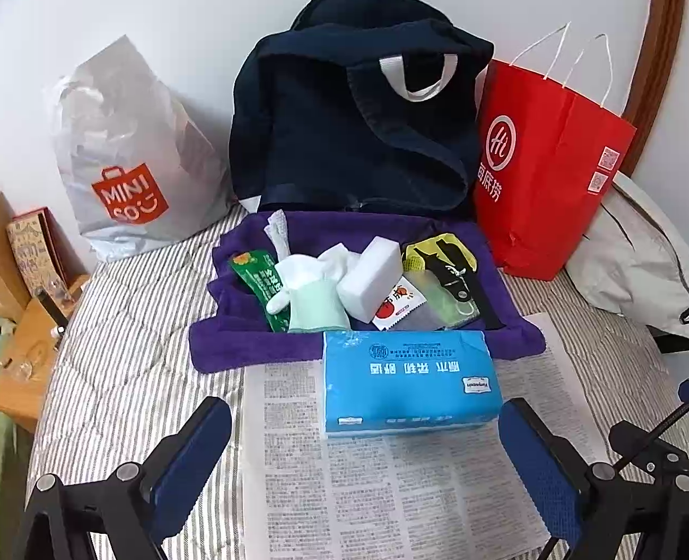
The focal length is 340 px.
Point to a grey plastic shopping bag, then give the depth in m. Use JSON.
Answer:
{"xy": [125, 156], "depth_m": 0.306}

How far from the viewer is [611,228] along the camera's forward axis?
38.4 cm

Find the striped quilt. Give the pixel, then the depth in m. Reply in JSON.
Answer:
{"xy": [114, 364], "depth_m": 0.316}

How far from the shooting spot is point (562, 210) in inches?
14.08

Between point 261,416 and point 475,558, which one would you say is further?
point 261,416

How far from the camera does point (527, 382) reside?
32.5 centimetres

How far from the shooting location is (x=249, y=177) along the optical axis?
473mm

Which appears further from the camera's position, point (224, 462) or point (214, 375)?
point (214, 375)

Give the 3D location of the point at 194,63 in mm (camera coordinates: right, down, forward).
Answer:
(-245, -352, 416)

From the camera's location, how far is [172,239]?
1.486ft

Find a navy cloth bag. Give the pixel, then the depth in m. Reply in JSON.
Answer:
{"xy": [354, 135], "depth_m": 0.473}

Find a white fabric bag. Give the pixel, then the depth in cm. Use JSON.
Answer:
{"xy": [638, 260], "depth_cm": 33.4}

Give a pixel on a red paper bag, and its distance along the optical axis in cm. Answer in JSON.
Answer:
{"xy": [545, 184], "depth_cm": 34.3}

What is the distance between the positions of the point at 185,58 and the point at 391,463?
620 mm

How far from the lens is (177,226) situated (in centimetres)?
44.1

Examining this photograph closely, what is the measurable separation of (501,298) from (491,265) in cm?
5.6

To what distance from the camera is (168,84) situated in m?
0.429

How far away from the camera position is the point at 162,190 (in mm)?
378

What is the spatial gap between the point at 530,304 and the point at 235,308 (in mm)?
381

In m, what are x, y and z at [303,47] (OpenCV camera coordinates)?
(-0.053, -0.277, 0.327)

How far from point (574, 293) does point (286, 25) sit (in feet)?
2.011

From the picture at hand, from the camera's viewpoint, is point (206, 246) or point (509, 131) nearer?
point (509, 131)

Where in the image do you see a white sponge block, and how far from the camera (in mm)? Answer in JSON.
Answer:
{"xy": [373, 276], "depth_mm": 338}
